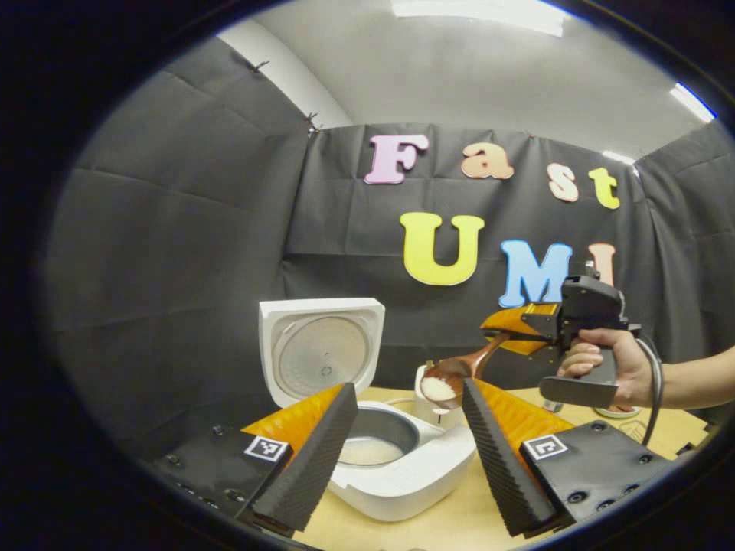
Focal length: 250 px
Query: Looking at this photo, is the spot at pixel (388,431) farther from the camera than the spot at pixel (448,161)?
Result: No.
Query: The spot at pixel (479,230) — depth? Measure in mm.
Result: 942 mm.
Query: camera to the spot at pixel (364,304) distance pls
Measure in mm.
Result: 486 mm.
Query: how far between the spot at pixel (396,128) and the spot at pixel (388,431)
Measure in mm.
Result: 1460 mm.
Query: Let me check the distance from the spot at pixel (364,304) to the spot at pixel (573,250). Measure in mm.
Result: 1031 mm.
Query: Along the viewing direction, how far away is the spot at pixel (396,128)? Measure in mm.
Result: 1091 mm.
